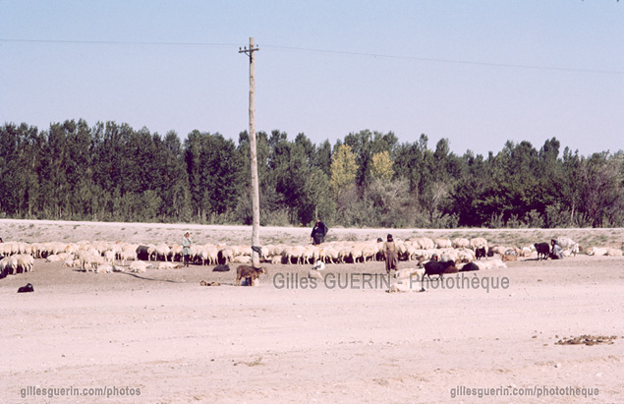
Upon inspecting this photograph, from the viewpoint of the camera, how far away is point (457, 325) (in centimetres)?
1198

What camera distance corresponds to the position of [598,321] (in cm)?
1227

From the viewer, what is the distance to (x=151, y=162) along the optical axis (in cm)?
6041

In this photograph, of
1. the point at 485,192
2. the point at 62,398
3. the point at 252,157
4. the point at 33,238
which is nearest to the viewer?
the point at 62,398

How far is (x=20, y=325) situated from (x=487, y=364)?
8.45 meters

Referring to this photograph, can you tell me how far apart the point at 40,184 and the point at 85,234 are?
18.0 m

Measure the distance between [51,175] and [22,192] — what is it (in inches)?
118

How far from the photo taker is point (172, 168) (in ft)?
201

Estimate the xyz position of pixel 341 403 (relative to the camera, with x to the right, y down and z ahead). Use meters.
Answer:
(0.33, 2.25, 7.35)

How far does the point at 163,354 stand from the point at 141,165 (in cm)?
5255

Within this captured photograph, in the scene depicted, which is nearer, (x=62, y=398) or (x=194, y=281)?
(x=62, y=398)

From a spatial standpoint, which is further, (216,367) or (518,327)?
(518,327)

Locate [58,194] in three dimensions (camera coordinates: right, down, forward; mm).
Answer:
(-20548, -637, 53281)

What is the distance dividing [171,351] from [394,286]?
25.6 ft

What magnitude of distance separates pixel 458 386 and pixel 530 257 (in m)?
18.8

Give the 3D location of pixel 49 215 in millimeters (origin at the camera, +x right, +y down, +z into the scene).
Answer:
(-20679, 1084, 51812)

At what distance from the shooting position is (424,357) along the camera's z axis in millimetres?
9367

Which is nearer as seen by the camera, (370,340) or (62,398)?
(62,398)

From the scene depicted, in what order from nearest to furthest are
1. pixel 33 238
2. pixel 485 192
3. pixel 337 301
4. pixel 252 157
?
pixel 337 301, pixel 252 157, pixel 33 238, pixel 485 192

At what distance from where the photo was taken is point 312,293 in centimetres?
1659

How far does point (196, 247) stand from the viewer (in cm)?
2555

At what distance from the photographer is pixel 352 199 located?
67.2 m

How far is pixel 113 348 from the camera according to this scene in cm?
1012
